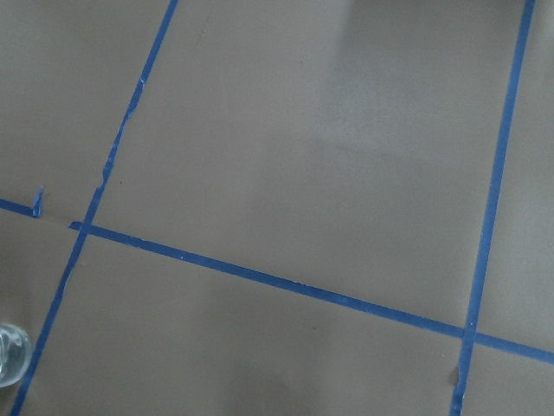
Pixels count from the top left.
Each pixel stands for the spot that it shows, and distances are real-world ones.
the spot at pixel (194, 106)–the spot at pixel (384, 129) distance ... 21.3 centimeters
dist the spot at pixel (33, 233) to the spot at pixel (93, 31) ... 25.2 centimeters
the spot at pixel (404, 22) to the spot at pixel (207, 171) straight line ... 28.0 centimeters
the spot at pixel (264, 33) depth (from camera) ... 46.7 centimeters
